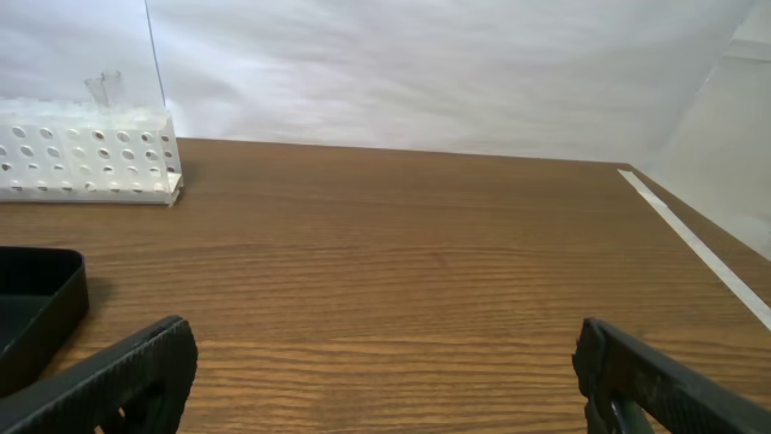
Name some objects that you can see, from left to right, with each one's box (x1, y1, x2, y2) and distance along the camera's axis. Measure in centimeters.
- white perforated rack: [0, 102, 182, 205], 39.0 cm
- black plastic bin: [0, 247, 88, 398], 30.6 cm

